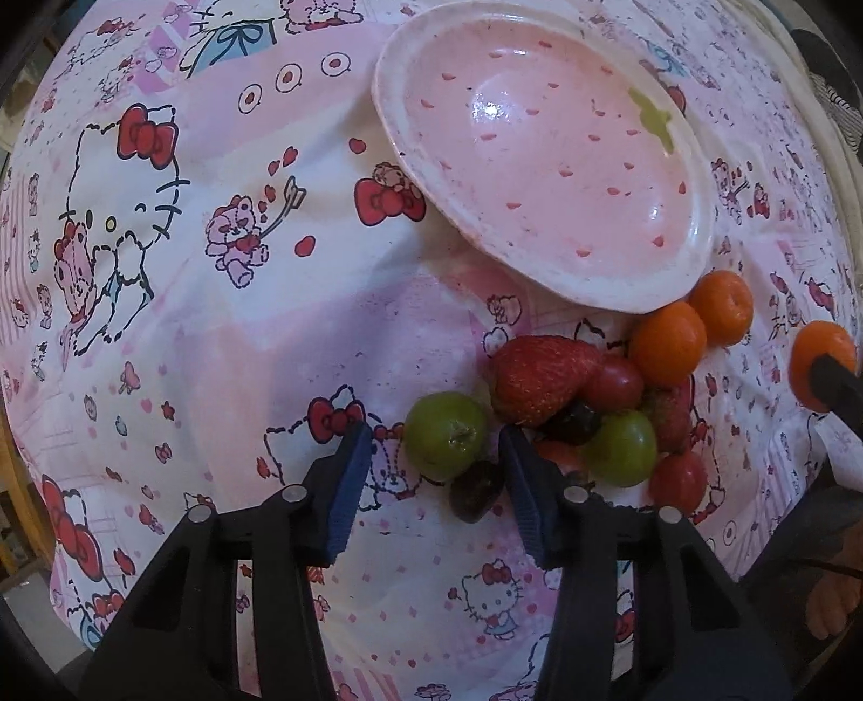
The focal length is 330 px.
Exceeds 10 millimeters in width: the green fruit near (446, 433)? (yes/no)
Yes

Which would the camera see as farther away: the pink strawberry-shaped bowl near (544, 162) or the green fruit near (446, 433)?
The farther one is the pink strawberry-shaped bowl.

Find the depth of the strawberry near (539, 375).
Somewhere near 0.110 meters.

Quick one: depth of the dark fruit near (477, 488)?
The camera is 0.111 meters from the dark fruit near (477, 488).

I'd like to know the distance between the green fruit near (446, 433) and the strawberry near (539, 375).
It's about 0.037 meters.

